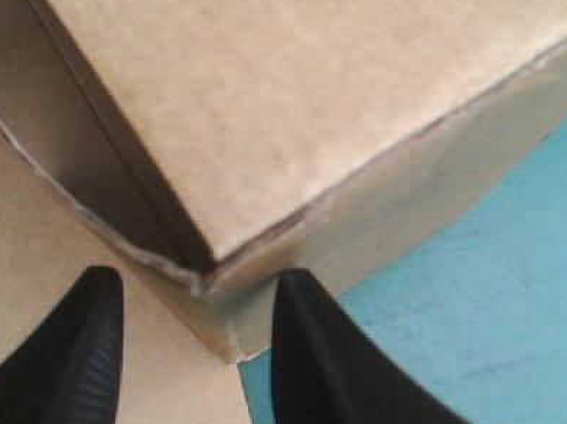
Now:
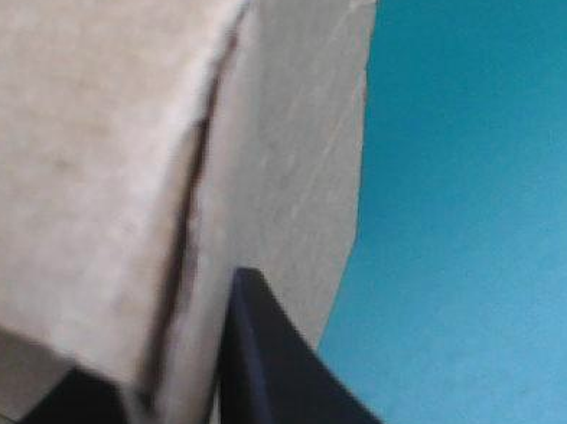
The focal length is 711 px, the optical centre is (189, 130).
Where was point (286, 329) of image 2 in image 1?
on the gripper
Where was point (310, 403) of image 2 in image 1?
on the gripper
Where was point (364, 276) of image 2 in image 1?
hidden
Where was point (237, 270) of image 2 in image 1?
on the gripper
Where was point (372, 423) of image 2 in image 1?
on the gripper
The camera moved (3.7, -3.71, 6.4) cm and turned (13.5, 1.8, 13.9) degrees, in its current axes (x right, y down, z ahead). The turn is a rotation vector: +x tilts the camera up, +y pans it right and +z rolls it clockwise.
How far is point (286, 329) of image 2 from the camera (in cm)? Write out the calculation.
Match in image 1: it moves with the camera, so can't triangulate
Estimated depth: about 9.6 cm
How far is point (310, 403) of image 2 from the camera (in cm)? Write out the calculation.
Match in image 1: it moves with the camera, so can't triangulate
Estimated depth: about 7.9 cm
